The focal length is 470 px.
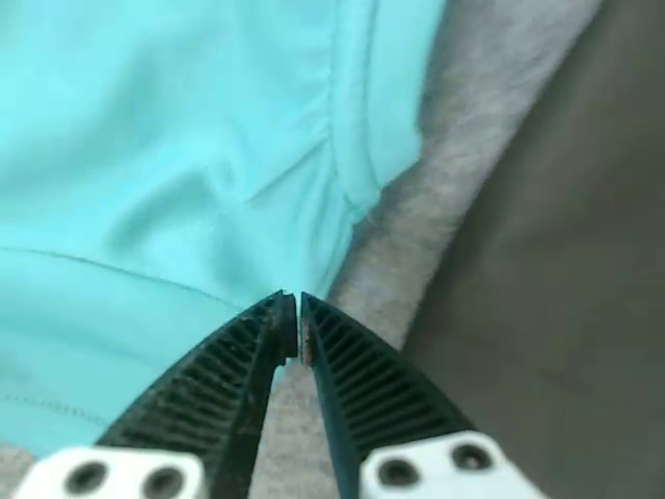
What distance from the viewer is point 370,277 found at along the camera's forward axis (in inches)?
6.06

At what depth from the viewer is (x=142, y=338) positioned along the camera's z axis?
0.15 metres

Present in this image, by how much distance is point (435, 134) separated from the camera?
0.14 meters

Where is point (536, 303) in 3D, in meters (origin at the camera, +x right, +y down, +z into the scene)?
(0.062, 0.018, 0.141)

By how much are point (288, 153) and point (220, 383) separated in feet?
0.23

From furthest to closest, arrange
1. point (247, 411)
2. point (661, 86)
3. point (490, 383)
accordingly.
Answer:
point (490, 383)
point (661, 86)
point (247, 411)

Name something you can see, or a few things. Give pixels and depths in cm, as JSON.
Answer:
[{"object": "teal cloth", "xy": [157, 156], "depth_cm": 13.8}, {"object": "folded dark olive shirt", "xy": [562, 261], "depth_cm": 13.7}]

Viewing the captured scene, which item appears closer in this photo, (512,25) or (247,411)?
(247,411)

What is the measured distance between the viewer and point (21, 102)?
5.13 inches

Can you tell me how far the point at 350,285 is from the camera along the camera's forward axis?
0.507 feet

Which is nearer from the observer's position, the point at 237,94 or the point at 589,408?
the point at 237,94

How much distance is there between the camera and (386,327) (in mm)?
160

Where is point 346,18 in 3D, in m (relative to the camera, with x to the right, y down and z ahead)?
(0.005, -0.059, 0.124)

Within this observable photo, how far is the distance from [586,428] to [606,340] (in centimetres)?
3.3

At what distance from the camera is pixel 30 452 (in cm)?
16.6

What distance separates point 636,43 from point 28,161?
0.17 m

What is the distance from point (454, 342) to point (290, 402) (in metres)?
0.06

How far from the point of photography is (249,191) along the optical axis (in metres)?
0.14
